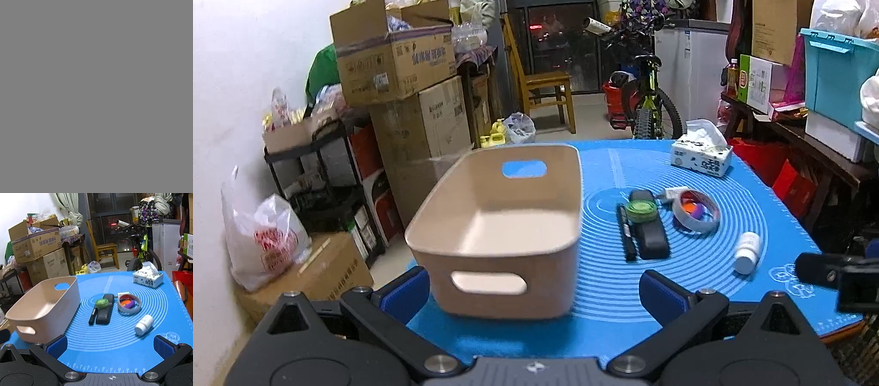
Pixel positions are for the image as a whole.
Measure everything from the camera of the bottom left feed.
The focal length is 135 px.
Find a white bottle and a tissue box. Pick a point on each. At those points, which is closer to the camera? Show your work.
White bottle: pixel (144, 324), depth: about 37.7 cm
Tissue box: pixel (148, 278), depth: about 61.6 cm
Comparison: 37.7 < 61.6
Answer: white bottle
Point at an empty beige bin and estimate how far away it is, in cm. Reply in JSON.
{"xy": [44, 308], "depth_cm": 57.7}
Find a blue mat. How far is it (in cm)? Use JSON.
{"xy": [163, 304], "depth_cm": 50.0}
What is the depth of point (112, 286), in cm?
68.8
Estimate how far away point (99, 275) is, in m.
0.850
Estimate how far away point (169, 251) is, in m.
1.462
